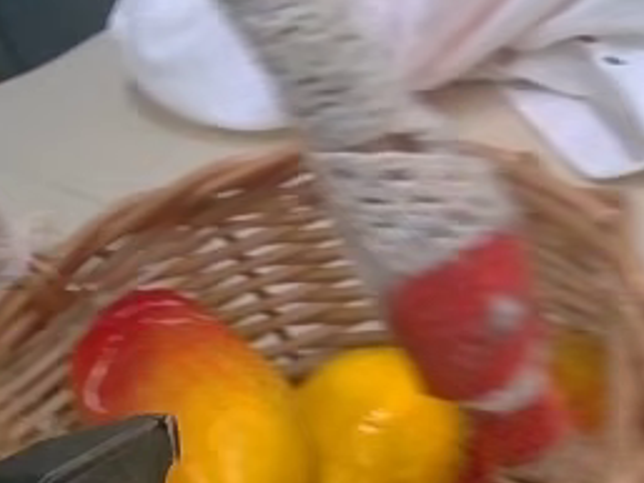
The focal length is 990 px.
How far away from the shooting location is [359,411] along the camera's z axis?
0.248 m

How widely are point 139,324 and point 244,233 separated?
5.0cm

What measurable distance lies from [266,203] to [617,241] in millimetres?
116

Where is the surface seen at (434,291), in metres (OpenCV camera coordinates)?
(0.013, 0.006, 0.117)

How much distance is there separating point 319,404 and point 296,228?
6.5cm

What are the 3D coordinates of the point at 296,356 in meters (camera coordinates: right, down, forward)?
(-0.008, 0.036, 0.312)

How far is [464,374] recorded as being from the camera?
4.77 inches

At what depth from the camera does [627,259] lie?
199mm

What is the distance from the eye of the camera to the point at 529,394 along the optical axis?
124 millimetres

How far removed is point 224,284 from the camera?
300 mm

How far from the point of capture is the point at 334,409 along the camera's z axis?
0.822 ft

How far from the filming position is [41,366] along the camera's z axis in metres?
0.271

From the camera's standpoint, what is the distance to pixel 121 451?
9.2cm

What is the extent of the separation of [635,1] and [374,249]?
1.195 feet

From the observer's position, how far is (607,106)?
17.71 inches

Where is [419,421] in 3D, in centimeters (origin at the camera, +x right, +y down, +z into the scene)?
(2.5, 4.6, 24.7)
